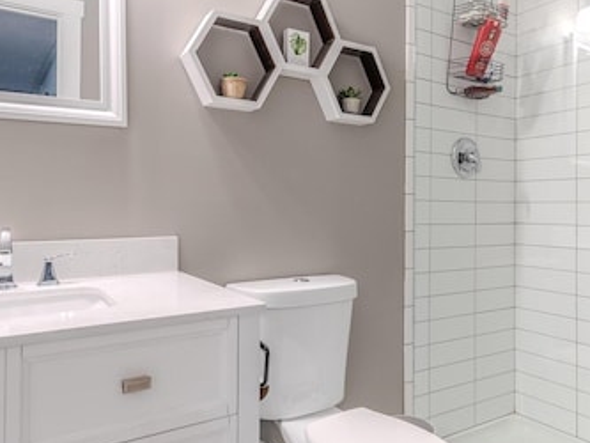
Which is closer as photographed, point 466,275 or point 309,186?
point 309,186

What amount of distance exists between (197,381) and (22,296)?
0.46 meters

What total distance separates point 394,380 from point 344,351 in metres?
0.47

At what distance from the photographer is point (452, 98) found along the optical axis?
6.92 ft

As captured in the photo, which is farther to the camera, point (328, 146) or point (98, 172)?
point (328, 146)

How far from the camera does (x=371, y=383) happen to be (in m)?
1.91

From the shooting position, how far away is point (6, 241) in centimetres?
115

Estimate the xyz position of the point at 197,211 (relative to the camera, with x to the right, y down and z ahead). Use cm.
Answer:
(-29, -3, 150)

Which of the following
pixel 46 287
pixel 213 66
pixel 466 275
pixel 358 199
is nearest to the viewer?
pixel 46 287

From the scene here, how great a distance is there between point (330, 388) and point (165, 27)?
118 centimetres

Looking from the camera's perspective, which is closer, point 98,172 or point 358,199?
point 98,172

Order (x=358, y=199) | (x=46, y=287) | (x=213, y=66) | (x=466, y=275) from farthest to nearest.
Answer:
(x=466, y=275) > (x=358, y=199) > (x=213, y=66) > (x=46, y=287)

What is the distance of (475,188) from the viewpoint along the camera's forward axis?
7.28 ft

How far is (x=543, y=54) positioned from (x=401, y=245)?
109 centimetres

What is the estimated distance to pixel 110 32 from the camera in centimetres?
133

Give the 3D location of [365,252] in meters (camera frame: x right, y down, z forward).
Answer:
(0.26, 0.11, 1.88)

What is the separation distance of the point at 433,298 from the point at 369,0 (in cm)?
119

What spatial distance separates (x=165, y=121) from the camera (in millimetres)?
1429

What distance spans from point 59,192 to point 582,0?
2.09 metres

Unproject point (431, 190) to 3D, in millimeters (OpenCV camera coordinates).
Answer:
(551, -130, 2066)

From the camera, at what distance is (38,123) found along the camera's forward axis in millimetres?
1253

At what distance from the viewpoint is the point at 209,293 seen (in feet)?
3.81

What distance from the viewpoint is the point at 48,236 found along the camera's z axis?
1273 millimetres
